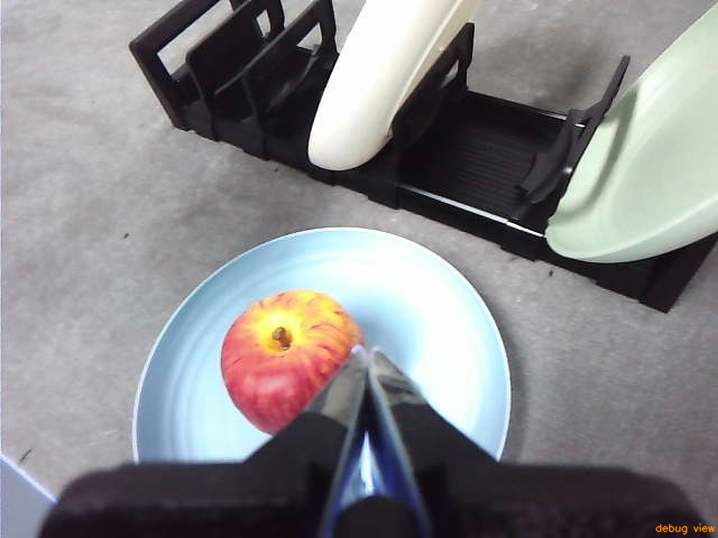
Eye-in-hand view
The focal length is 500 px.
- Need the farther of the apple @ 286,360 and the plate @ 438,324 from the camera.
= plate
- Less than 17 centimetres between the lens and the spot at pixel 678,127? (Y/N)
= N
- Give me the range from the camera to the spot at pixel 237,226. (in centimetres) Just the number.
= 36.5
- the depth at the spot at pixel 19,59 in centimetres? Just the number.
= 53.0
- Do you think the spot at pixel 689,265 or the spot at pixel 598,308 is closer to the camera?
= spot at pixel 689,265
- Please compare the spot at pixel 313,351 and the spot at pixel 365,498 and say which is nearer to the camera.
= spot at pixel 365,498
